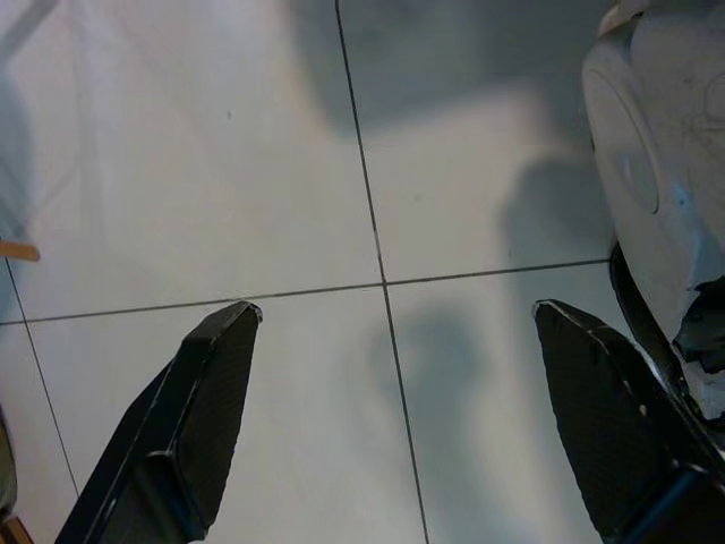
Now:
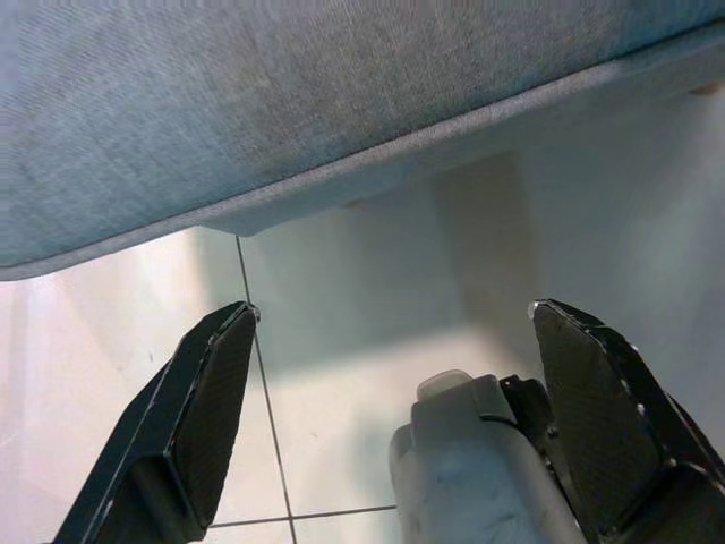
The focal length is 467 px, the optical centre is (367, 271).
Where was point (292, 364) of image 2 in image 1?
[390, 114]
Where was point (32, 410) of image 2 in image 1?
[105, 188]
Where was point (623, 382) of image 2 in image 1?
on the gripper
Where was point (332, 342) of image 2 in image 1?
[439, 84]
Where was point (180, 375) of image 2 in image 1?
on the gripper
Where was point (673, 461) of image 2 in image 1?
on the gripper
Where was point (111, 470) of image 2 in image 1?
on the gripper
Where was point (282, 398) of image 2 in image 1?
[377, 155]
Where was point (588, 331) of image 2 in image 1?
on the gripper
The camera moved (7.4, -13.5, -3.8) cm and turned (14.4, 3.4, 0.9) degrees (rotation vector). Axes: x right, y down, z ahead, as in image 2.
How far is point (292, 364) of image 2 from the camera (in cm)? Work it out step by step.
In image 1: (390, 114)
Lens distortion: small
Without the rotation = (390, 114) rotated by (-14.4, -3.4, -0.9) degrees = (360, 237)
Shift in y = 237 - 364 = -127 px
Pixels from centre = 237 - 271 = -34 px
Depth = (focal length * move down - pixels from centre * move ahead) / shift = (467 * (-13.5) - (-34) * (-3.8)) / (-127) = (-6304.5 - 129.2) / (-127) = -6433.7 / (-127) = 50.7 cm
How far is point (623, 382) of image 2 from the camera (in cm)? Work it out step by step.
In image 1: it moves with the camera, so can't triangulate
Estimated depth ~ 7.8 cm
